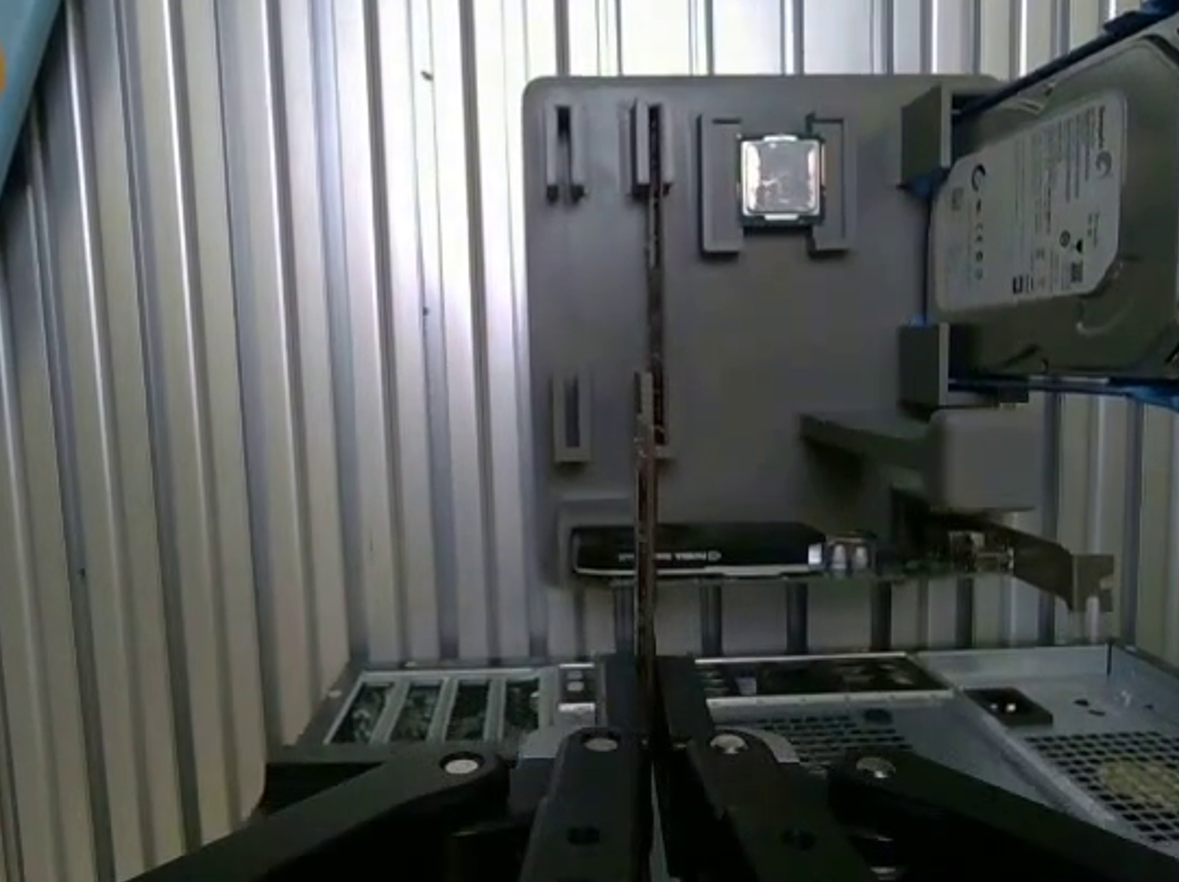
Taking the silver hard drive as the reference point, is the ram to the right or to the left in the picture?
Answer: left
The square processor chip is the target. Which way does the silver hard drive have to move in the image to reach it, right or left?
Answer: left
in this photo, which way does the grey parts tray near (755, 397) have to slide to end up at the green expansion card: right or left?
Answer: right
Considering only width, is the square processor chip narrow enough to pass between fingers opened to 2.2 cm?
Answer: no
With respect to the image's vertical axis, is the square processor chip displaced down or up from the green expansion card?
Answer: up
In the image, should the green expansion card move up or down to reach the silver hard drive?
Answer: up
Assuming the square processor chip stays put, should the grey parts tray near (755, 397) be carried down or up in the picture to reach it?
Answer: up
